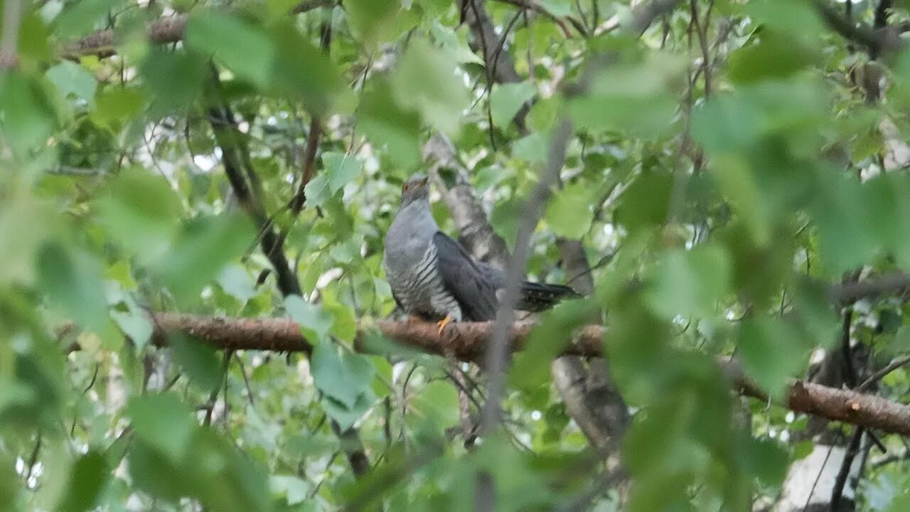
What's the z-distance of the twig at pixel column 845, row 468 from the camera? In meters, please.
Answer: 1.937
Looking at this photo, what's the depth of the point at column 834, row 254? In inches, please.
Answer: 39.7
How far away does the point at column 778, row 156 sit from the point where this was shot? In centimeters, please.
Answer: 100.2
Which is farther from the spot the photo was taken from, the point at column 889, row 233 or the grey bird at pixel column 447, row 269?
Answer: grey bird at pixel column 447, row 269
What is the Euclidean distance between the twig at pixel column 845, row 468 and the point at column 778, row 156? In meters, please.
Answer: 1.017
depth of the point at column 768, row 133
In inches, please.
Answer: 39.2
